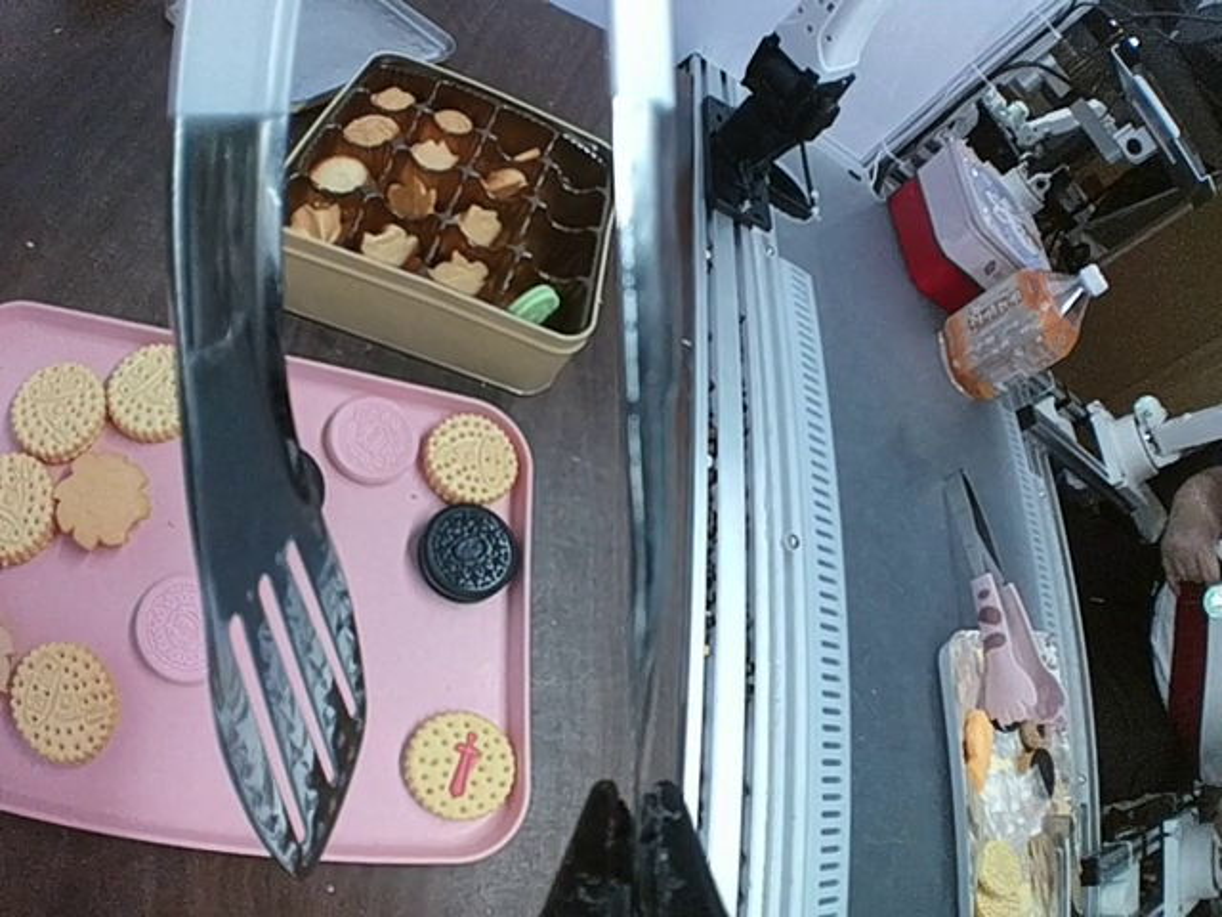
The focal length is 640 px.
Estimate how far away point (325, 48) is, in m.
0.376
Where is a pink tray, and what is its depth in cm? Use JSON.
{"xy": [440, 658], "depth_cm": 27.2}
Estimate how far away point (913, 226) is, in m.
0.693
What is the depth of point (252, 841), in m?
0.198
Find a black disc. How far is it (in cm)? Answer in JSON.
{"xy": [468, 549], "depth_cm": 28.6}
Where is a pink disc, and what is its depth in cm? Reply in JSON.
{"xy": [371, 444], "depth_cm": 28.9}
